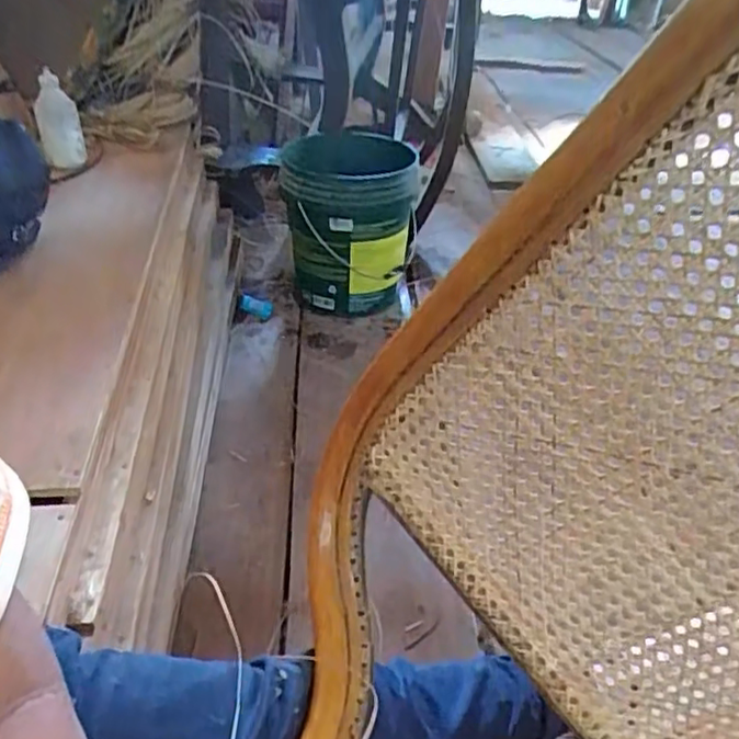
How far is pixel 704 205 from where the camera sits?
0.367 metres

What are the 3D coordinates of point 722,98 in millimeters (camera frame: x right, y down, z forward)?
(176, -135, 343)

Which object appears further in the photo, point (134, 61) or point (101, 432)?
point (134, 61)

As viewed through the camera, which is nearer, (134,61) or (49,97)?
(49,97)

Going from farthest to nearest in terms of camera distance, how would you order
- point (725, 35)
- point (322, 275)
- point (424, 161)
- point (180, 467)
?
1. point (424, 161)
2. point (322, 275)
3. point (180, 467)
4. point (725, 35)

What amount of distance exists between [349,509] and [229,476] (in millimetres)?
651

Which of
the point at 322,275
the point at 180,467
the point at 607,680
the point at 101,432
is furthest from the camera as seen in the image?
the point at 322,275

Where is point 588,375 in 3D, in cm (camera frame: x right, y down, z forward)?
(14.0, 0.4, 44.0)

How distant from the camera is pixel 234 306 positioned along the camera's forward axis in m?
1.502

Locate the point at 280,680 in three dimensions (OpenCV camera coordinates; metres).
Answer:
(-0.068, 0.236, 0.522)

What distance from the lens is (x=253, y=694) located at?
0.517 m

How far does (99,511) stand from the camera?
743 mm

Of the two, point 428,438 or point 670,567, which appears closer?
point 670,567

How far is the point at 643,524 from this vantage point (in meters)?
0.454

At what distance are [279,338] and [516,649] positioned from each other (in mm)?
1026

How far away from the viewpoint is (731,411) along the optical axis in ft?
1.306

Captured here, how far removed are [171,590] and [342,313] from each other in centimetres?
79.8

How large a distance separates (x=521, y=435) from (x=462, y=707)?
28.1 cm

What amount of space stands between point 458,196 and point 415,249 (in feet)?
1.722

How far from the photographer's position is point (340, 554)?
1.865 feet

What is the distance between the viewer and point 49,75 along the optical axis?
1.238m

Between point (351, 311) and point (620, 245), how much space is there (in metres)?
1.132

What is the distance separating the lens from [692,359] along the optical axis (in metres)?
0.400
